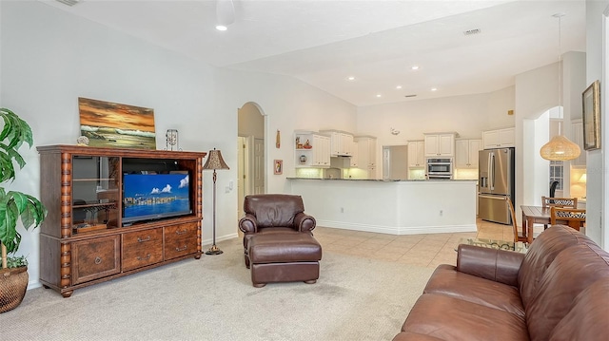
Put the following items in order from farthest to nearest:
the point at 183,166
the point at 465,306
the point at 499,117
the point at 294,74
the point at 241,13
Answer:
the point at 499,117
the point at 294,74
the point at 183,166
the point at 241,13
the point at 465,306

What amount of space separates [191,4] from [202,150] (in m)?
2.41

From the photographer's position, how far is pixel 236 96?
20.0 feet

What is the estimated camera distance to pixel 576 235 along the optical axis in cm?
201

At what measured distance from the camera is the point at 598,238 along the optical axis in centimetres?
265

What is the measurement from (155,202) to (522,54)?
6364 mm

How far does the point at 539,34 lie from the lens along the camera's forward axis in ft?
15.8

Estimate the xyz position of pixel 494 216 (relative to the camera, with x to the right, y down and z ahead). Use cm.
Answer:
(436, 105, 764)

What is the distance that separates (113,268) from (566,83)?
24.3 feet

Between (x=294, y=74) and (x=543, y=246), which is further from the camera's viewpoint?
(x=294, y=74)

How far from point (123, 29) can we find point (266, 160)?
3348 mm

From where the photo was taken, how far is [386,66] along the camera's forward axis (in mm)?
6410

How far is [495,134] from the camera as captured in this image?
790 centimetres

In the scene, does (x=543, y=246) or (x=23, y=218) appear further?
(x=23, y=218)

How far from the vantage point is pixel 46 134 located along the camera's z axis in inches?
144

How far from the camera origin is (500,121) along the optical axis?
8312 millimetres

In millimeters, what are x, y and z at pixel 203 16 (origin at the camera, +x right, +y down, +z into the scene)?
(-1192, -1813, 3914)

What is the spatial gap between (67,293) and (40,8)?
9.93 feet

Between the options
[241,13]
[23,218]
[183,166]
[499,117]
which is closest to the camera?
[23,218]

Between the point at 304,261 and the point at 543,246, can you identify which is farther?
the point at 304,261

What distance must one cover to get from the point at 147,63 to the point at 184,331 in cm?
371

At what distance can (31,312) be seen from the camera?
2.95 meters

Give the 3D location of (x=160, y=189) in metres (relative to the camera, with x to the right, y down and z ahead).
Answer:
(-1.86, 0.25, 4.30)
